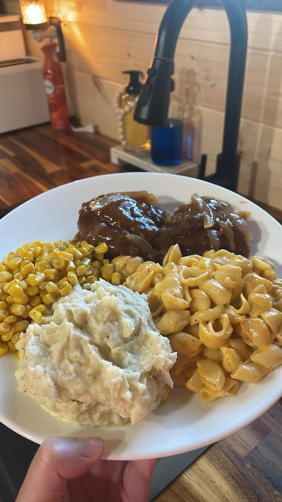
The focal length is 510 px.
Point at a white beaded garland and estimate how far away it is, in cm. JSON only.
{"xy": [122, 115], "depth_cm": 103.7}
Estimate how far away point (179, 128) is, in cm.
99.5
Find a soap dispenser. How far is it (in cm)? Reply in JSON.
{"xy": [126, 117], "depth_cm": 104.5}
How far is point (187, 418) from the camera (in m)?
0.59
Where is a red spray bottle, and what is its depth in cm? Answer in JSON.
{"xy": [55, 88], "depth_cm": 120.7}
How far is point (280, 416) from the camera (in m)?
0.69
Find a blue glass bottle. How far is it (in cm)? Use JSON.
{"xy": [168, 136], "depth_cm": 98.7}
